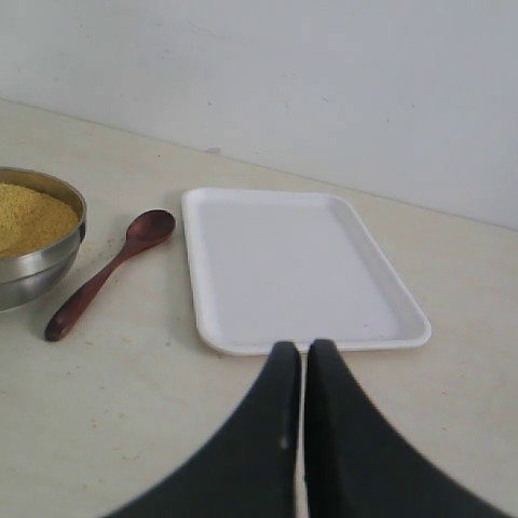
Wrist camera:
[INFO] end effector approach offset of the tray at (287, 264) (cm): 37
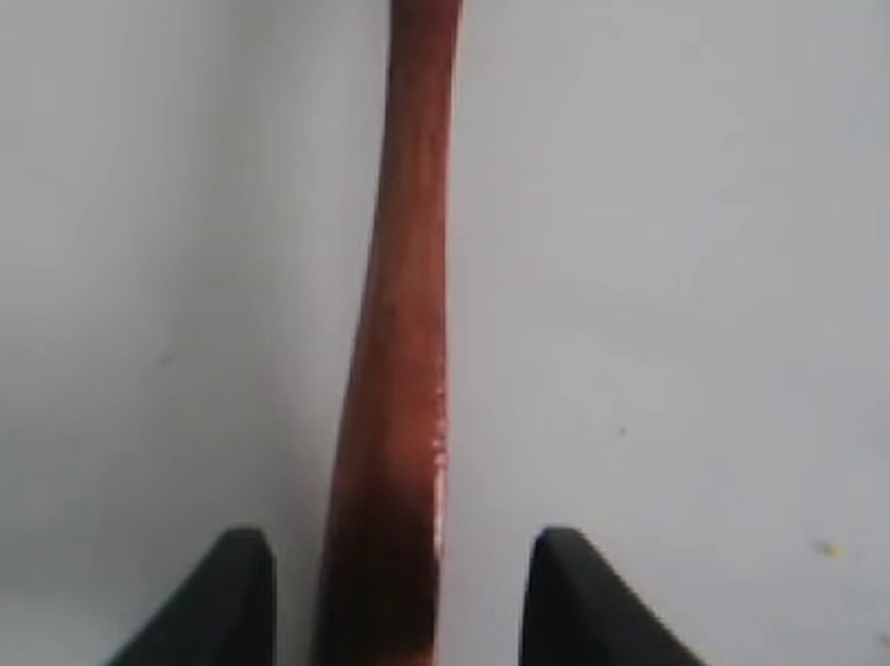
[INFO] end effector approach offset of the tray at (45, 85) (cm): 4
